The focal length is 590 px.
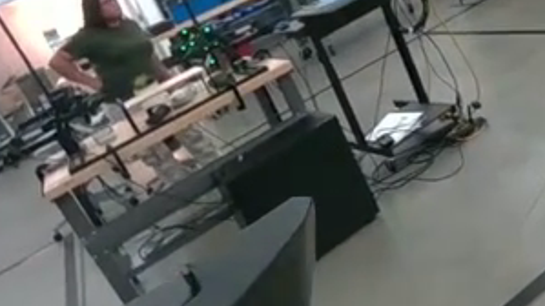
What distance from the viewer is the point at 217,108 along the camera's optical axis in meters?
2.697

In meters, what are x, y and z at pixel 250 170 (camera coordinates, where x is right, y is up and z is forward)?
(-0.081, -0.071, 2.579)

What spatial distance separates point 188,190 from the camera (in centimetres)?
301.6

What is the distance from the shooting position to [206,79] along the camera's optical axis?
285.5cm

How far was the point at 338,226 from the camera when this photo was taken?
9.168 feet

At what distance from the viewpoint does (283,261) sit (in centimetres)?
8.5

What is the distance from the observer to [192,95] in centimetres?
283.8

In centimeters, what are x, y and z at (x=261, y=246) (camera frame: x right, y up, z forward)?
(-0.1, -1.3, 8.5)

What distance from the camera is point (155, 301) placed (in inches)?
2.78

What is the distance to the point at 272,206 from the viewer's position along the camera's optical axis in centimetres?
264.2

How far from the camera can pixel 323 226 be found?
2762 mm

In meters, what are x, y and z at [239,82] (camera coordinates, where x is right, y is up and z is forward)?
(-0.136, 0.318, 2.716)
